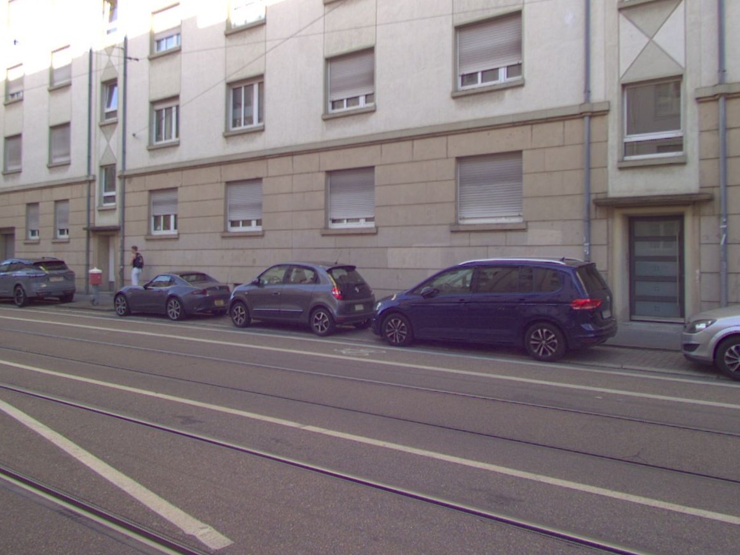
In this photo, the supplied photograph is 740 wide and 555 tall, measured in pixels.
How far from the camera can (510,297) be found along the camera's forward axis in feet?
35.5

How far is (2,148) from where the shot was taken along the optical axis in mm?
29050

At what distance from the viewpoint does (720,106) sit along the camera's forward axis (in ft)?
41.0

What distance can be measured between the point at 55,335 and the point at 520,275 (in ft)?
29.7

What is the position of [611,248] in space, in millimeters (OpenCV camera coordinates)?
(5080, -612, 13843)

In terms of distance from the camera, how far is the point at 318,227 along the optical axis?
18.2 metres

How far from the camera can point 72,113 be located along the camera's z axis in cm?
2558

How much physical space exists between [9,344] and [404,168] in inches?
394

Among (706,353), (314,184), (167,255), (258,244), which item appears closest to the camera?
(706,353)

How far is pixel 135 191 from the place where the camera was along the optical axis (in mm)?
23038

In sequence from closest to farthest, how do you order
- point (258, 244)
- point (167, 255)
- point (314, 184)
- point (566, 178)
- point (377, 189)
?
point (566, 178), point (377, 189), point (314, 184), point (258, 244), point (167, 255)

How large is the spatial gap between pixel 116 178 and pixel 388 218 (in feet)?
41.1

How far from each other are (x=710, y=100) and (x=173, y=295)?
1276cm

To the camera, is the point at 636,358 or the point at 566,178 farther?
the point at 566,178

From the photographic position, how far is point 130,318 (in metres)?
17.5

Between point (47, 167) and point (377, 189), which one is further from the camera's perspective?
point (47, 167)

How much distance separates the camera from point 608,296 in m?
10.6

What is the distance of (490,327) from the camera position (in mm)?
11061

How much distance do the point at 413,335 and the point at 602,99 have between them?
659 cm

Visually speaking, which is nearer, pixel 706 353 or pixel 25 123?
pixel 706 353

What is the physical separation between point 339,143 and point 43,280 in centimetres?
1117

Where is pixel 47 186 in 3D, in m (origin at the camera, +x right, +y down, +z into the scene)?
(-14.01, -3.82, 26.46)

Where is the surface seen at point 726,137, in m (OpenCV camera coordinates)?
(6.80, -2.63, 12.57)
